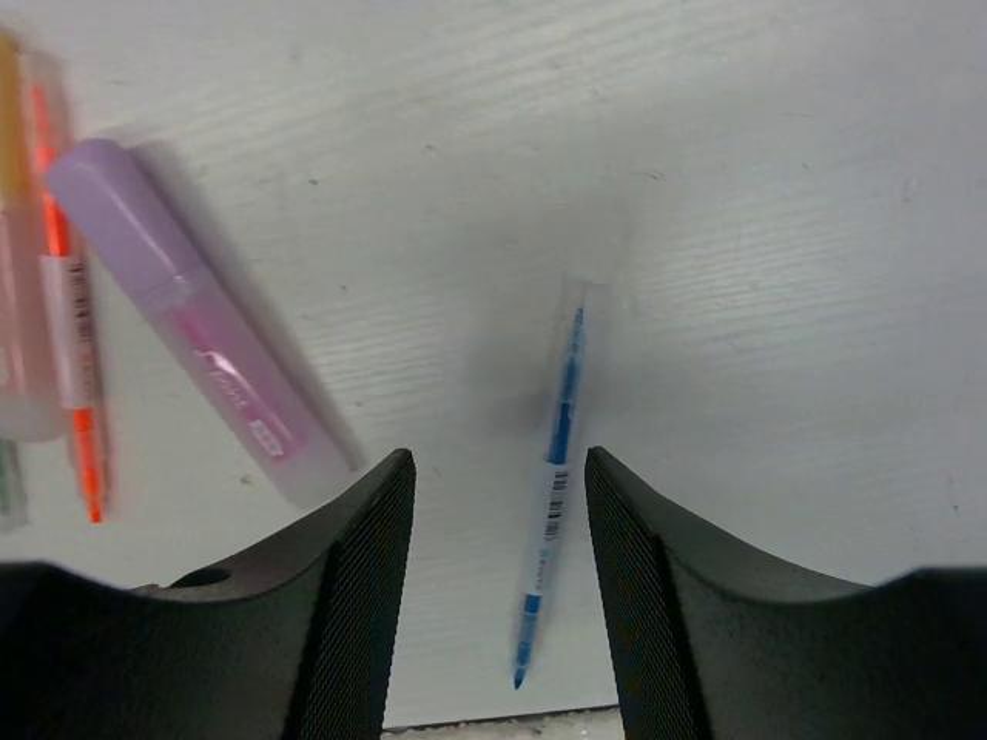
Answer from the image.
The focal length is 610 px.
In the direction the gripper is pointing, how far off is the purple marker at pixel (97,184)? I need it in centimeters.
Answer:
Estimated 5.7 cm.
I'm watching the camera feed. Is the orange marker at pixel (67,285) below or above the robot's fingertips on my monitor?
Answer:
In the photo, the orange marker at pixel (67,285) is above the robot's fingertips.
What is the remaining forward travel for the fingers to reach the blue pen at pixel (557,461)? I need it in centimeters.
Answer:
About 1.9 cm along the axis.
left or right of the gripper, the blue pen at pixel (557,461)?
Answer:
Hmm, right.
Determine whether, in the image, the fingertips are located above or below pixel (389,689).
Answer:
In the image, the fingertips are above pixel (389,689).
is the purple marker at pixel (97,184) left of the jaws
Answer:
Yes
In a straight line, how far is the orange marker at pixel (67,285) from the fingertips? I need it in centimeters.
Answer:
Looks like 13.9 cm.
